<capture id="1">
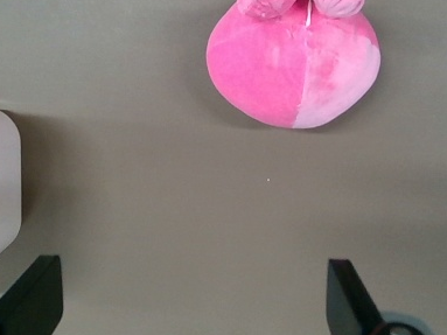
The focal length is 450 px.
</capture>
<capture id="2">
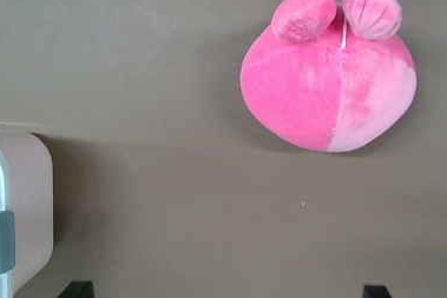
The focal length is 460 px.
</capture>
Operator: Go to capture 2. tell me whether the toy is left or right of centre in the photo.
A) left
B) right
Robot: B)
